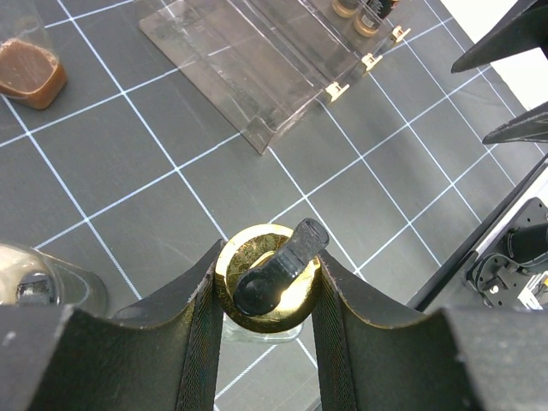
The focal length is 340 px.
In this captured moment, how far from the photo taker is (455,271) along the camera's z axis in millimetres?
445

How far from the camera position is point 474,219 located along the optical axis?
0.481 meters

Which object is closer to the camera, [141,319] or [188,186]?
[141,319]

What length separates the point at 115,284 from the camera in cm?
32.5

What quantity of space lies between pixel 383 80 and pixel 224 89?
242 millimetres

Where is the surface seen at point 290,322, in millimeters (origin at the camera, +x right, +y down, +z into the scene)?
(5, 38, 110)

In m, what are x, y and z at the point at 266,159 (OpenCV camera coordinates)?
(-0.010, -0.058, 0.408)

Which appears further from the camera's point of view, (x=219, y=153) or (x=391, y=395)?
(x=219, y=153)

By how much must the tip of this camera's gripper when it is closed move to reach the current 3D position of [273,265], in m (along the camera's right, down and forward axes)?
(0.003, -0.002, -0.054)

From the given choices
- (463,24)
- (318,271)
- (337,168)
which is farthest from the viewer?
(463,24)

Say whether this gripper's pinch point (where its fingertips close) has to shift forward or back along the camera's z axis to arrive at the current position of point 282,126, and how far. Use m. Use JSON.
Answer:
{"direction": "forward", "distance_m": 0.205}

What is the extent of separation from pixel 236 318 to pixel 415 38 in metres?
0.589

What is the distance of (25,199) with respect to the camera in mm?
322

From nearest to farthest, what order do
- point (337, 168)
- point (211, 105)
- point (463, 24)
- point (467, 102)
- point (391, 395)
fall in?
point (391, 395)
point (211, 105)
point (337, 168)
point (467, 102)
point (463, 24)

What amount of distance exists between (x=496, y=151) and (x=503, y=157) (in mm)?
15

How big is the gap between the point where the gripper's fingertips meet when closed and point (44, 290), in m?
0.113

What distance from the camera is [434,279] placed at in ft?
1.426

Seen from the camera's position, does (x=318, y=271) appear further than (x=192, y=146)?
No

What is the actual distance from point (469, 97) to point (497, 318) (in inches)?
24.54

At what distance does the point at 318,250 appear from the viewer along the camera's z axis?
0.100 metres

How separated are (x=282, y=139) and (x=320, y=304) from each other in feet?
1.096

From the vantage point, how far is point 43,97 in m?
0.334

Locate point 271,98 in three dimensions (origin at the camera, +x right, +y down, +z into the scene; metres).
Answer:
(-0.004, -0.139, 0.432)

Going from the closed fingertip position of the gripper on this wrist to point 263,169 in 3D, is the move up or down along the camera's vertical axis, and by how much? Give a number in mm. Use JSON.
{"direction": "up", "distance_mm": 64}

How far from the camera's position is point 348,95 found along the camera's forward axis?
1.551ft

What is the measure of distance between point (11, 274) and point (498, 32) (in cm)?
38.4

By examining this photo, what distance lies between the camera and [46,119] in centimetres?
34.7
